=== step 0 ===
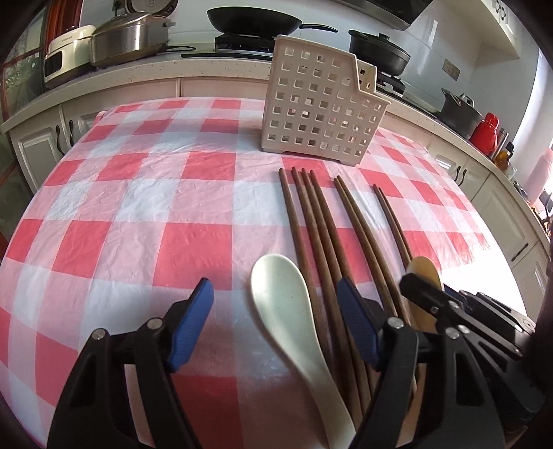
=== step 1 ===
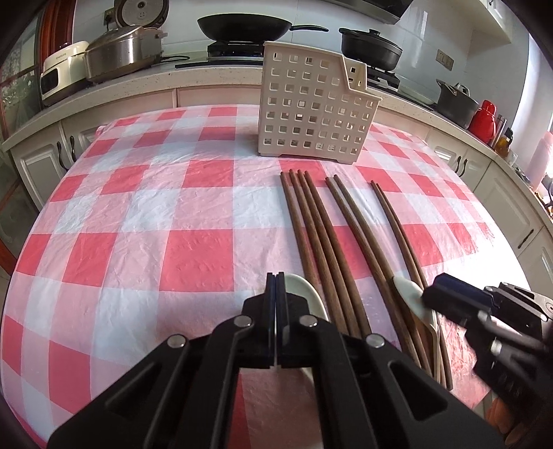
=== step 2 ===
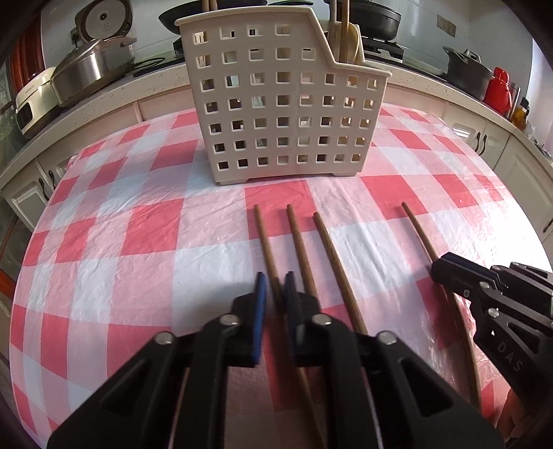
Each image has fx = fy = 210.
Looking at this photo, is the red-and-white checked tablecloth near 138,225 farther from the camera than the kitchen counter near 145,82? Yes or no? no
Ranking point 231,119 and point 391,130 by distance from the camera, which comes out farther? Comparing how far point 231,119 and point 391,130 are from the camera, the farther is point 391,130.
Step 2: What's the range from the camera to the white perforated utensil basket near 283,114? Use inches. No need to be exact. The depth at the white perforated utensil basket near 283,114 is 6 inches.
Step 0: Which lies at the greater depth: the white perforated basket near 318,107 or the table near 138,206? Of the white perforated basket near 318,107 and the table near 138,206, the one farther from the camera is the white perforated basket.
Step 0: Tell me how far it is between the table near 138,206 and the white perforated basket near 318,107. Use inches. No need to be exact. The 3D distance between the table near 138,206 and the white perforated basket near 318,107 comes to 8 inches.
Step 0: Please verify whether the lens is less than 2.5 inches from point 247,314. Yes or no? no
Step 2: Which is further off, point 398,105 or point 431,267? Comparing point 398,105 with point 431,267, the object at greater depth is point 398,105.
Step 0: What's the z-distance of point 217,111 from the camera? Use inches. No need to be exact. Relative to the camera, point 217,111 sits at a depth of 13 inches.
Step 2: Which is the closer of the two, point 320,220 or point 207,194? The nearer to the camera, of point 320,220 and point 207,194, is point 320,220.
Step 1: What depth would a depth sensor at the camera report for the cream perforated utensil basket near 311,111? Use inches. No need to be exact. Measured from the camera, the cream perforated utensil basket near 311,111 is 9 inches away.
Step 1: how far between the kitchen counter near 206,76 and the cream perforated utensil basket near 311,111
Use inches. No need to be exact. The cream perforated utensil basket near 311,111 lies at a distance from the kitchen counter near 206,76 of about 11 inches.
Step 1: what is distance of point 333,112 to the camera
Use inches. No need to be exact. Point 333,112 is at a depth of 9 inches.
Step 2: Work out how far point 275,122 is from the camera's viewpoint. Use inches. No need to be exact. The estimated depth of point 275,122 from the camera is 6 inches.
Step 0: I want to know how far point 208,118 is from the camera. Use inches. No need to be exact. The range from the camera to point 208,118 is 12 inches.
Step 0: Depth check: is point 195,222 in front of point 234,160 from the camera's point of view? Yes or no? yes
